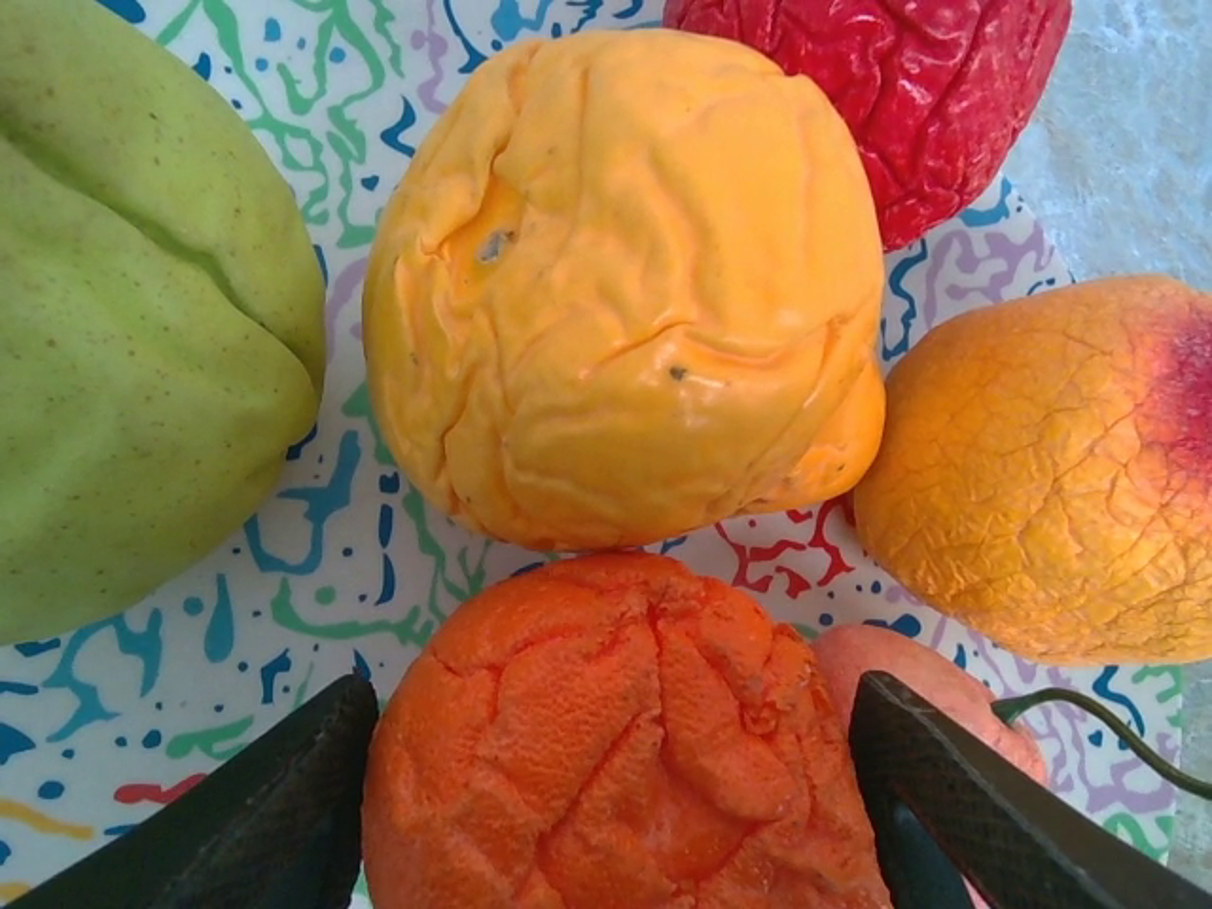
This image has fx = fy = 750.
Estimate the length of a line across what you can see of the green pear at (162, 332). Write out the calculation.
Actual size ≈ 5.5 cm
Opposite edges: (162, 50), (162, 584)
Apparent size = 584 − 50 = 534 px
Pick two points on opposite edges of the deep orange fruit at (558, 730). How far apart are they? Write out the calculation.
Actual size ≈ 5.1 cm
Opposite edges: (375, 730), (843, 730)
Apparent size = 843 − 375 = 468 px
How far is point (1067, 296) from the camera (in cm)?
10.9
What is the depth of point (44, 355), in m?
0.062
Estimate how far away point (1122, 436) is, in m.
0.096
